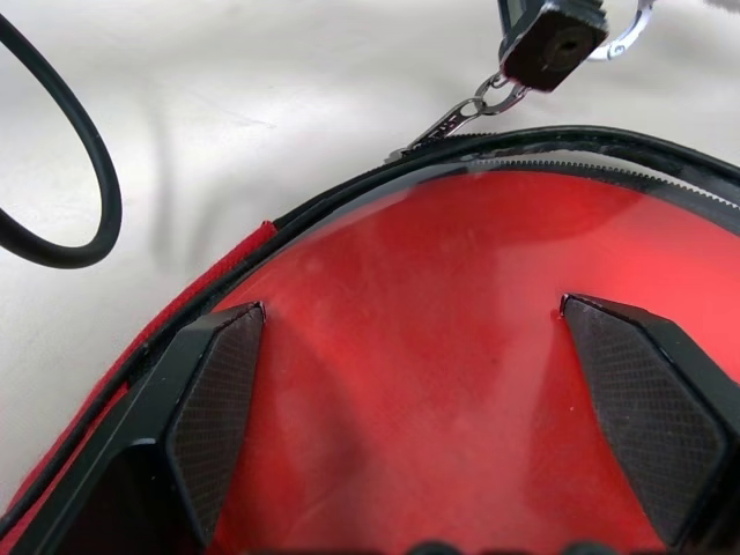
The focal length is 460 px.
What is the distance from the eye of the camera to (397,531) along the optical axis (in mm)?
83

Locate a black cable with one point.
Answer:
(109, 193)

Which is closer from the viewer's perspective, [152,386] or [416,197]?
[152,386]

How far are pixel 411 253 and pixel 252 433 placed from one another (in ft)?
0.178

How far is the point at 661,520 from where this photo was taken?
70 millimetres

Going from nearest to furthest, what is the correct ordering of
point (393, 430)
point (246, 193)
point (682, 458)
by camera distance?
point (682, 458) < point (393, 430) < point (246, 193)

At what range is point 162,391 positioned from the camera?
0.215ft

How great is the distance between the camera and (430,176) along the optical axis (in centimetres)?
12.9

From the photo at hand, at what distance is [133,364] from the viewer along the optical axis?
0.346 feet

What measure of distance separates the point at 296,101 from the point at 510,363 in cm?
11.8

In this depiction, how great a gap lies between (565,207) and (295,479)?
9.2cm

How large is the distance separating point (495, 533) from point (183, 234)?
111mm

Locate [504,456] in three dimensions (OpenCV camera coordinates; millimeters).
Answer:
(28, 35, 90)

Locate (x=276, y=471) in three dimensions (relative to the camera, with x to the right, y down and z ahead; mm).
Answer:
(-17, 38, 88)

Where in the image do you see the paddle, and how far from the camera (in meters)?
(428,334), 0.102 meters

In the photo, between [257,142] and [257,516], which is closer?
[257,516]

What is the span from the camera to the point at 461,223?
4.56 inches

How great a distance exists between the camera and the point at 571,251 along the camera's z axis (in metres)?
0.112

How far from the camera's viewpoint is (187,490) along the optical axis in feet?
0.209
